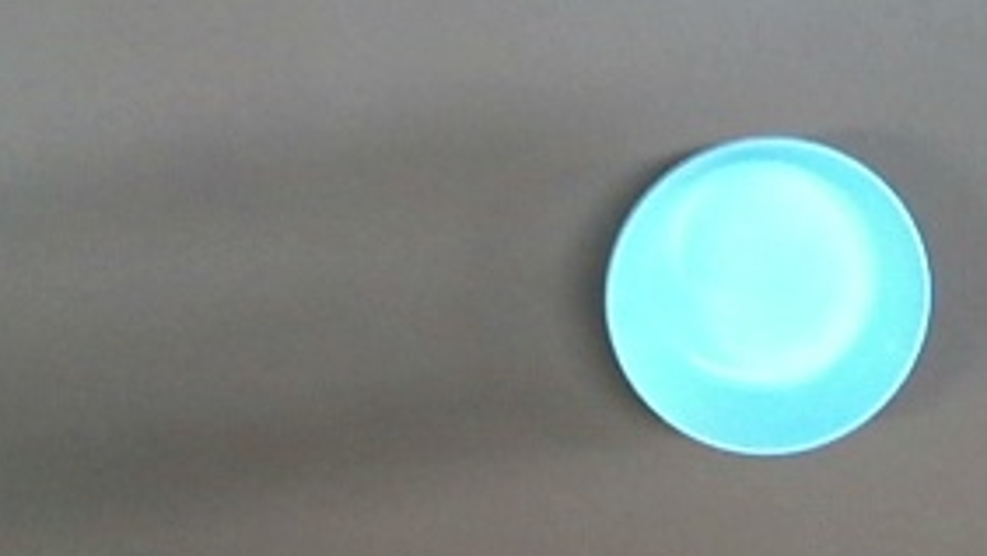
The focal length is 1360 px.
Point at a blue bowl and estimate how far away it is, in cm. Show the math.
Pixel: (768, 295)
Edges: (603, 297), (932, 297)
Apparent span = 932 - 603 = 329 px
Physical span ≈ 12.7 cm
Depth = focal length · physical span / apparent span = 1360 · 12.7 / 329 = 52.5 cm
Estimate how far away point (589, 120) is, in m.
0.533
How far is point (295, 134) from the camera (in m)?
0.536
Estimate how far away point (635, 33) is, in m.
0.524
